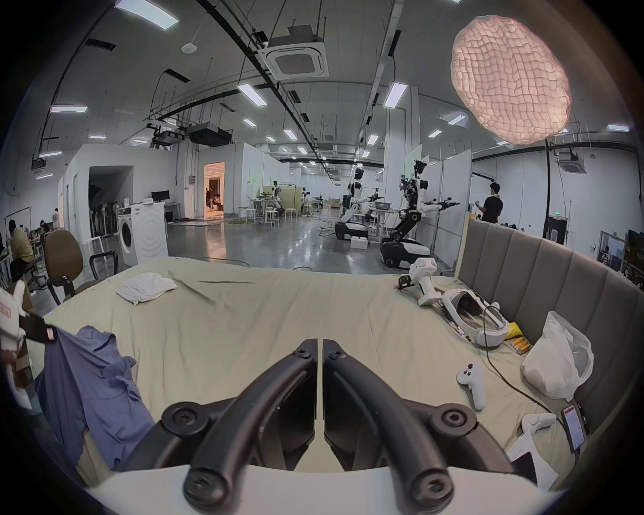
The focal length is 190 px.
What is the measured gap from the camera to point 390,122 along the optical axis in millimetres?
4699

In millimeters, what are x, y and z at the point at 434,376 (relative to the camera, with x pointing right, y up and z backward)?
(268, -283, -346)

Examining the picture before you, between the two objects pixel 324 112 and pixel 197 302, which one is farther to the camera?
pixel 324 112

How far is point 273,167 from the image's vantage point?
6642mm

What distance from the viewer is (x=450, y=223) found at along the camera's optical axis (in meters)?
2.491

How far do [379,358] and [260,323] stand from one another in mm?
347

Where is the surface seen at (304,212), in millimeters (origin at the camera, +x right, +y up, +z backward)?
(-657, 1616, -6675)

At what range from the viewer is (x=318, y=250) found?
3143 millimetres

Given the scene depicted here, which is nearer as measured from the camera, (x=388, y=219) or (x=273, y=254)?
(x=273, y=254)

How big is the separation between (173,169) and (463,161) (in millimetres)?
8486

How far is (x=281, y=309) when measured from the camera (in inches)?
24.18

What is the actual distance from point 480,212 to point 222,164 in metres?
8.237

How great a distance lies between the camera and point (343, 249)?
330.3 centimetres

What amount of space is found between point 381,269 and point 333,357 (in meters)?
2.475

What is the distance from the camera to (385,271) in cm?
238.4

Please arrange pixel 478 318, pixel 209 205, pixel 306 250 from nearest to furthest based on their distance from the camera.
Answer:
1. pixel 478 318
2. pixel 306 250
3. pixel 209 205

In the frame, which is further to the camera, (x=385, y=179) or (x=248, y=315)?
(x=385, y=179)

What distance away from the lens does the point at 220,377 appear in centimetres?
32.0

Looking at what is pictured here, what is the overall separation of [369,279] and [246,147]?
7.098 m

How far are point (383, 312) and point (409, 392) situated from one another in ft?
1.079

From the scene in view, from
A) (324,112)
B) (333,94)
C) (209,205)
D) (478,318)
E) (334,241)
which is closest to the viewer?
(478,318)

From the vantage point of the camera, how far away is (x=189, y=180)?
564.8 centimetres

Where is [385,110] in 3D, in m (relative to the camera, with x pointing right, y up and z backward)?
(2.061, 4.839, -4.812)
